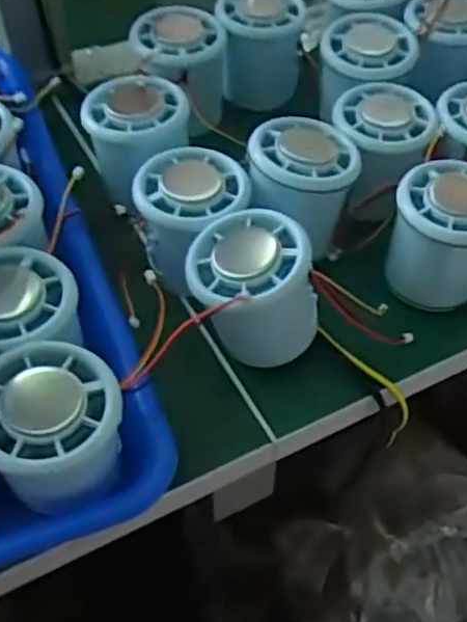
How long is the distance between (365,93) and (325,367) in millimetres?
161

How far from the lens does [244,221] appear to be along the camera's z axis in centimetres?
33.0

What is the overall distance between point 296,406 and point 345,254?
104mm

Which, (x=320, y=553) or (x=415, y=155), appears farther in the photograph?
(x=320, y=553)

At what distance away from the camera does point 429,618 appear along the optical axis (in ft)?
1.398

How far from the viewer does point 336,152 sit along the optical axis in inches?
14.45

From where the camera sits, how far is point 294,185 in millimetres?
347

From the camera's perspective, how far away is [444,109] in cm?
39.7

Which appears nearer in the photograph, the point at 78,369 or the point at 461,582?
the point at 78,369

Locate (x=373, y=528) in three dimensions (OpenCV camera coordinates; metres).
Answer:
(0.099, 0.154, 0.476)

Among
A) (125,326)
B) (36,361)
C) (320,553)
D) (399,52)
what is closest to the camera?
(36,361)

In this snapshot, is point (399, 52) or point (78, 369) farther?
point (399, 52)

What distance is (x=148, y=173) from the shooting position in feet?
1.178

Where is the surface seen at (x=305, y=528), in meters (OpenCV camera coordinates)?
(0.055, 0.166, 0.516)

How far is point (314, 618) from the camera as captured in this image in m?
0.495

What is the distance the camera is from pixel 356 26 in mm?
441

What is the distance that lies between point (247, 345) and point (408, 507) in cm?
21.8

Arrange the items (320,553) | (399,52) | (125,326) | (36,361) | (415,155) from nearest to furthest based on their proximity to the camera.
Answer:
1. (36,361)
2. (125,326)
3. (415,155)
4. (399,52)
5. (320,553)

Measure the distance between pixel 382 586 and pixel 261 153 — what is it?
0.290 metres

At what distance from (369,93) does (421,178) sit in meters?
0.075

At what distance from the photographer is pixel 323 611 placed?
1.603 ft

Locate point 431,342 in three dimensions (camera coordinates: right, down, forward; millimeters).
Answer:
(103, 17, 360)

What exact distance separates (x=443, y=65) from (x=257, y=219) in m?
0.176
